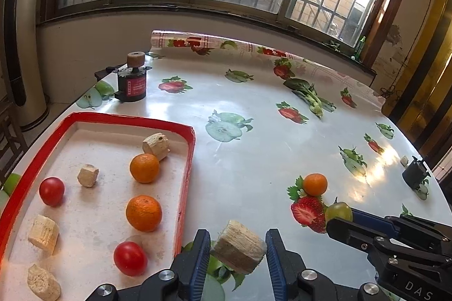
If the beige chunk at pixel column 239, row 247 slides left in the image, does the sideways gap between it and the red tomato at pixel column 128, row 256 get smaller?
Answer:
yes
Should the operator aim the camera further left or right to push the red tomato at pixel column 128, row 256 out of the frame sooner?
Answer:
right
If this photo were mirrored horizontally, which would appear on the right, the beige chunk or the green fruit at pixel column 341, row 210?
Answer:
the beige chunk
